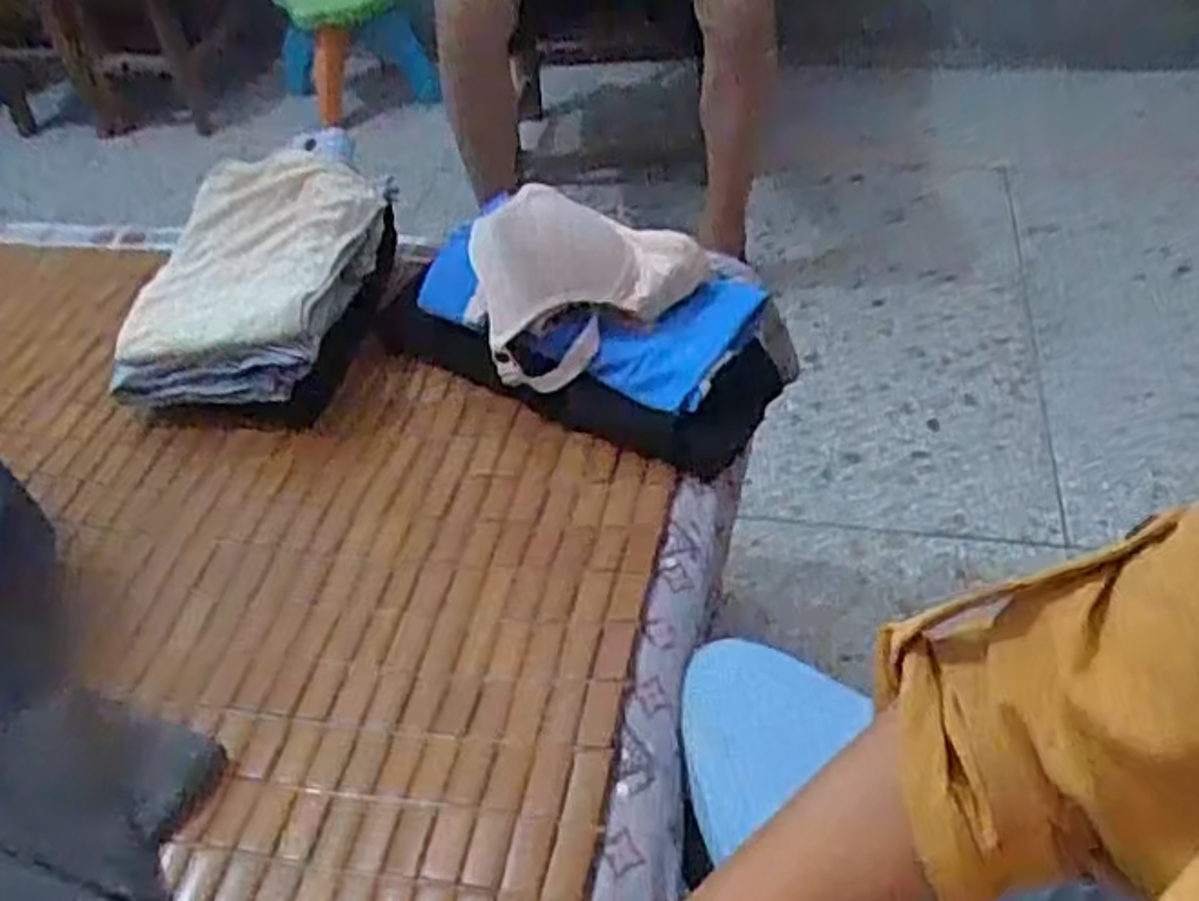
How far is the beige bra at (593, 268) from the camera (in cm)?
78.2
